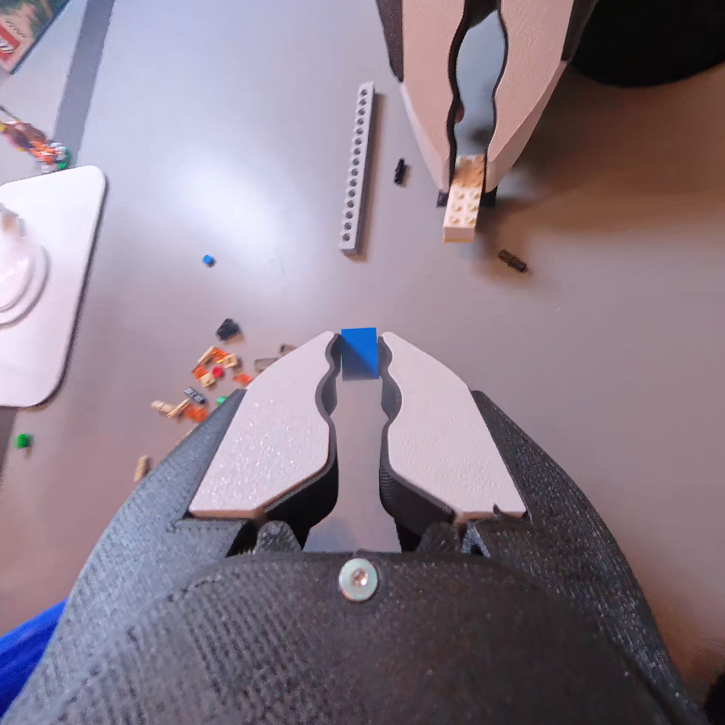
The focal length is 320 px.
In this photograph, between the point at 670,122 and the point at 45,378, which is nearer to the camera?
the point at 670,122

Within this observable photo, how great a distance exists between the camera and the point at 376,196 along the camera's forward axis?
21.7 cm

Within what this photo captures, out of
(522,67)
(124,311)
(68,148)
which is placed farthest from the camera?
(68,148)

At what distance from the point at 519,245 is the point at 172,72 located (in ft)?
1.176

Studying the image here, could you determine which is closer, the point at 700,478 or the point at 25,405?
the point at 700,478

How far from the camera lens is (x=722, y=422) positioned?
14.6 centimetres

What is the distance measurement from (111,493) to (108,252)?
0.198 metres

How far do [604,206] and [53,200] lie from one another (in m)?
0.453

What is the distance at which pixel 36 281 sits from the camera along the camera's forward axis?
28.2 cm

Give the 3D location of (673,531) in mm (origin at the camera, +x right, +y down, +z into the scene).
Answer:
(137, 74, 144)

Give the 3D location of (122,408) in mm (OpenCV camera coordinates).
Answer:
(-180, 34, 240)

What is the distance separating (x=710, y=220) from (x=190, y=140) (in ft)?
1.196

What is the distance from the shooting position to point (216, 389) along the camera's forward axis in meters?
0.222

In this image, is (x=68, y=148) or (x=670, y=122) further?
(x=68, y=148)

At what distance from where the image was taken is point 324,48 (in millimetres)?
254

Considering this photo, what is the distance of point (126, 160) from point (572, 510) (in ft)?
1.337

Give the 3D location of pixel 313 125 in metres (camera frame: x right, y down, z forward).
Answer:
(-0.038, -0.180, 0.243)

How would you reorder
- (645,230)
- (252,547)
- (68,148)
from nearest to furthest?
(252,547)
(645,230)
(68,148)

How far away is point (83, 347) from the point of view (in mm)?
262

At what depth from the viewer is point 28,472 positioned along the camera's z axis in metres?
0.253

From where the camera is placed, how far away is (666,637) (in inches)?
5.43

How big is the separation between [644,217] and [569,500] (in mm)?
182

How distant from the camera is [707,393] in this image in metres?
0.150
